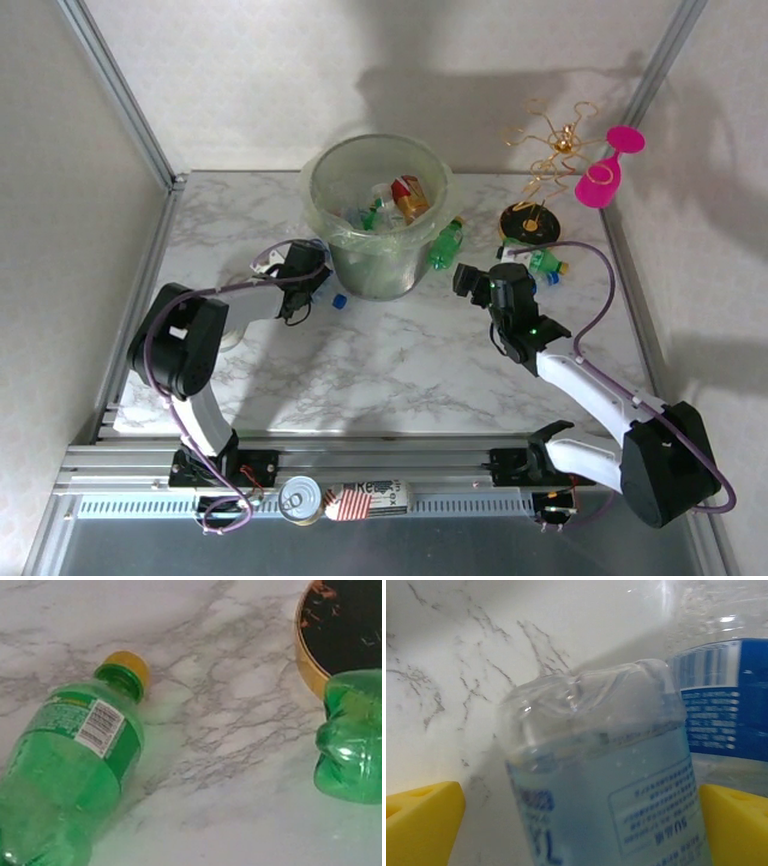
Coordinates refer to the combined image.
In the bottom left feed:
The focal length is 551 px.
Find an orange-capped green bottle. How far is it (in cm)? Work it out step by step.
Location: (64, 788)
Edges: (14, 749), (114, 810)
Apparent span = sqrt((114 - 14)^2 + (810 - 749)^2) = 117 px
Physical span ≈ 5.9 cm
Distance from the camera = focal length * physical span / apparent span = 551 * 5.9 / 117 = 27.8 cm
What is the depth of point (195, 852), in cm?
28.2
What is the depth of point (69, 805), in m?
0.258
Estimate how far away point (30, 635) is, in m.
0.422
